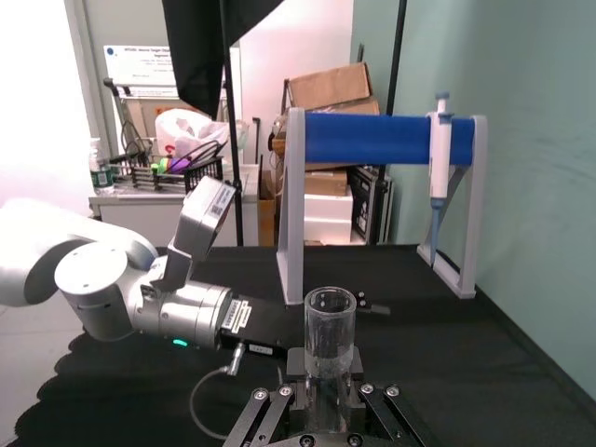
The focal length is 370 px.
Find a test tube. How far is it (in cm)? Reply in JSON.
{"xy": [330, 306], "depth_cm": 14.6}
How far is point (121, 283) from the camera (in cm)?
32.1
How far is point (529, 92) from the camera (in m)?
0.860
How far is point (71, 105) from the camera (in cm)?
250.7
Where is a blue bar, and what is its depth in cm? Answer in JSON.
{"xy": [338, 139], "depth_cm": 51.5}
